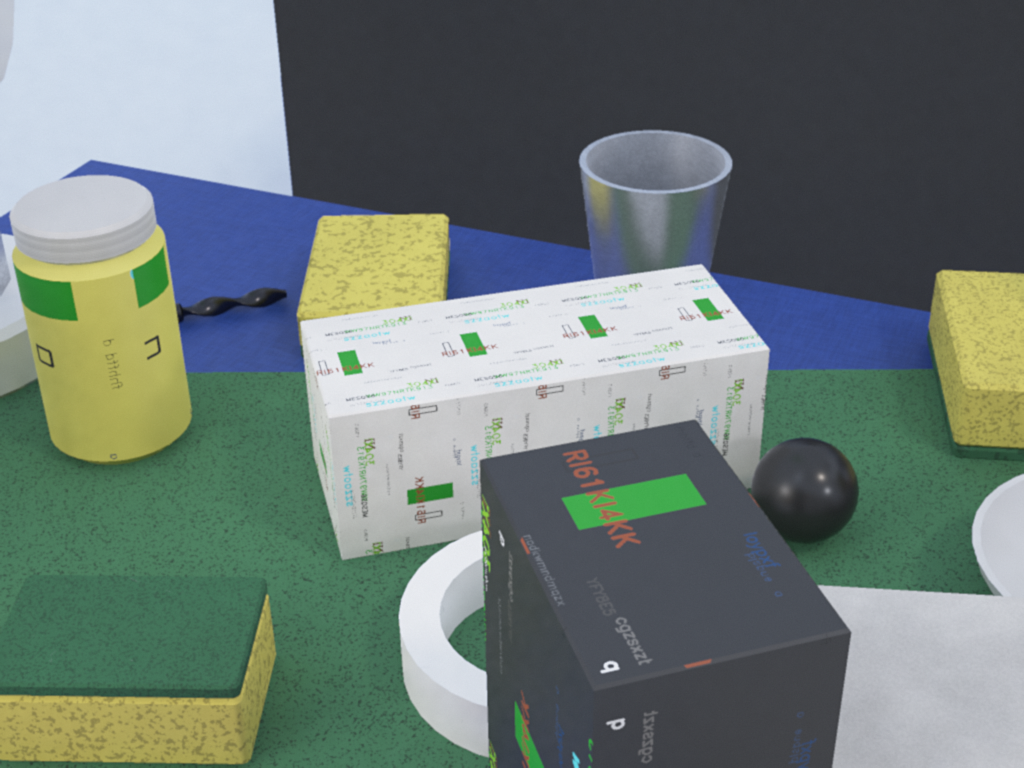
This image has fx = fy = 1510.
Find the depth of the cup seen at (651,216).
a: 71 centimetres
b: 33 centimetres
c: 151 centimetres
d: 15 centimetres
a
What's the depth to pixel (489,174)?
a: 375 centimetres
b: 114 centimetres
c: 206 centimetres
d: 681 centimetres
b
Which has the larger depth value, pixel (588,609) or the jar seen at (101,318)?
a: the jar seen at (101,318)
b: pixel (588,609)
a
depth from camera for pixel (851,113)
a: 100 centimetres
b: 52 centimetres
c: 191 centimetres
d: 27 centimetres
a
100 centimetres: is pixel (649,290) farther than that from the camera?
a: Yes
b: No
b
